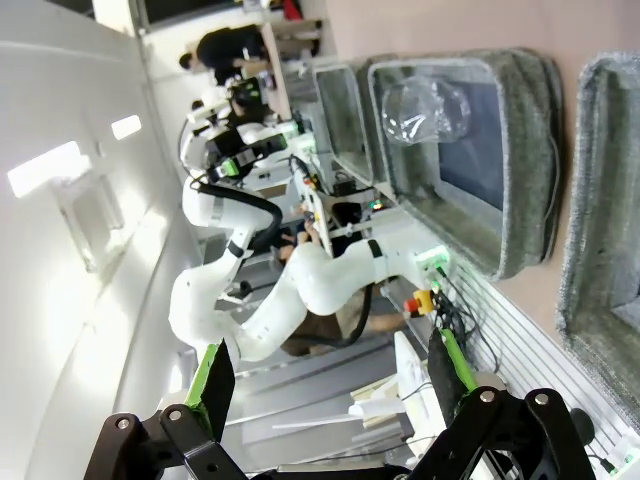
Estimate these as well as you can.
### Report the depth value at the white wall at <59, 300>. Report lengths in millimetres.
About 1962 mm.

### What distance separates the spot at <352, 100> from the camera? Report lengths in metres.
I'd estimate 0.821 m.

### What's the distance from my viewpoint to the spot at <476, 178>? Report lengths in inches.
Approximately 17.6 in.

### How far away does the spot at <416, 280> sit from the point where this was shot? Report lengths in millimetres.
I'd say 942 mm.

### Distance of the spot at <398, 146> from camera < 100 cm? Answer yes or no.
yes

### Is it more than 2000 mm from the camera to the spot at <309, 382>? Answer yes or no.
yes

